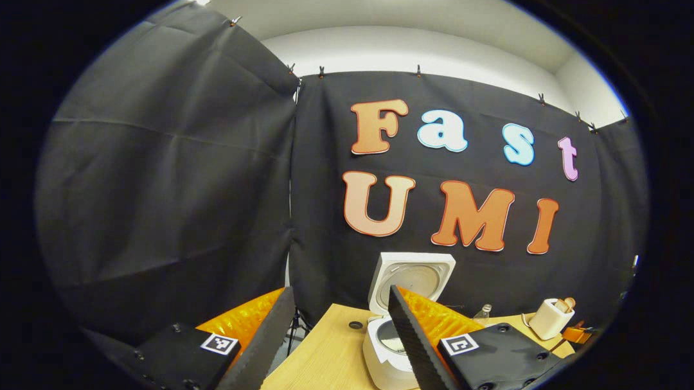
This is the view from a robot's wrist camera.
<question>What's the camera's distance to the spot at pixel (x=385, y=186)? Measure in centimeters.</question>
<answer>87.5 centimeters</answer>
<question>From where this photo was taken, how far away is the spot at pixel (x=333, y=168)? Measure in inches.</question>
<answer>38.7 inches</answer>
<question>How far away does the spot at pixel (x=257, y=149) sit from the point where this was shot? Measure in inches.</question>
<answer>30.0 inches</answer>
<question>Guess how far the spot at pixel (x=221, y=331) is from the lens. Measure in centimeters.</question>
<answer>6.9 centimeters</answer>
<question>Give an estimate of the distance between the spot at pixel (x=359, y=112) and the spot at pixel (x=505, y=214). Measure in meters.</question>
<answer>0.882 meters</answer>
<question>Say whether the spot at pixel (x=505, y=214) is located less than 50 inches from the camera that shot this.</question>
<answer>yes</answer>
